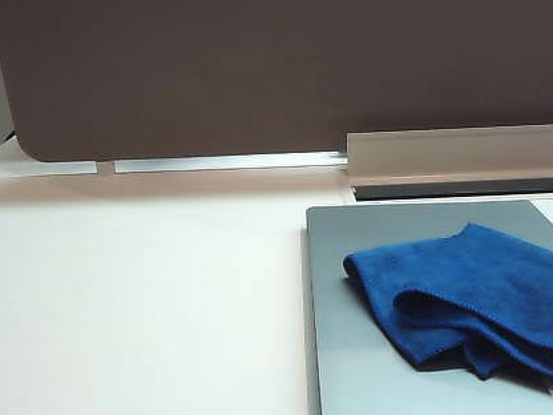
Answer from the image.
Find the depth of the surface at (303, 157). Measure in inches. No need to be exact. 32
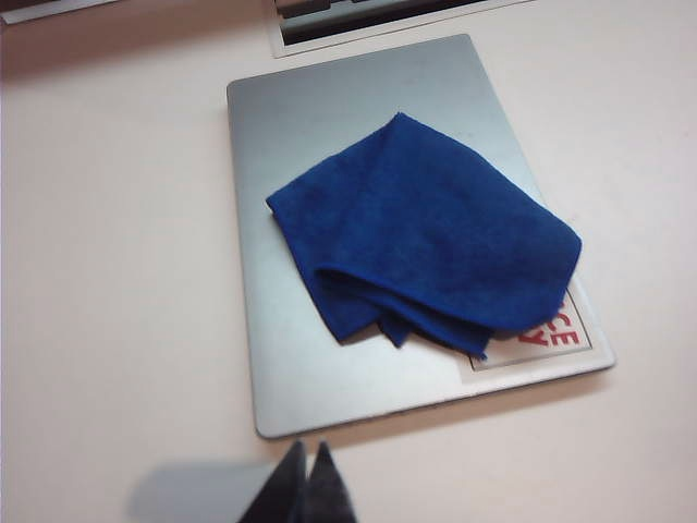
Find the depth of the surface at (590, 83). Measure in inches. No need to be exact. 17
